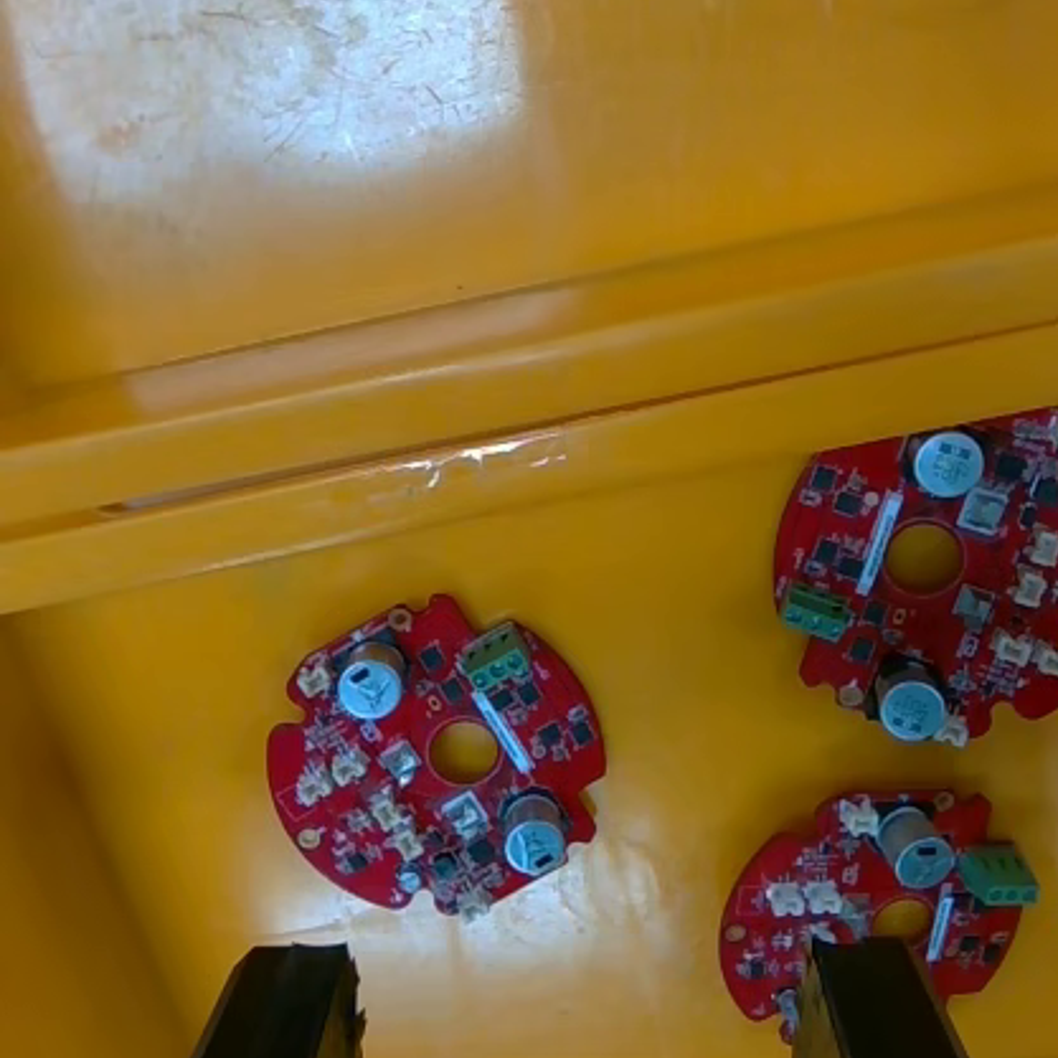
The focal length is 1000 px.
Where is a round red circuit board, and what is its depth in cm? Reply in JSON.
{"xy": [835, 874], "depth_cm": 27.9}
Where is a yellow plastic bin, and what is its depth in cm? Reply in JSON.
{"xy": [341, 176], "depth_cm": 24.0}
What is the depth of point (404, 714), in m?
0.272
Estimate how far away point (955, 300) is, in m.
0.181
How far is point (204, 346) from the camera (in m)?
0.253
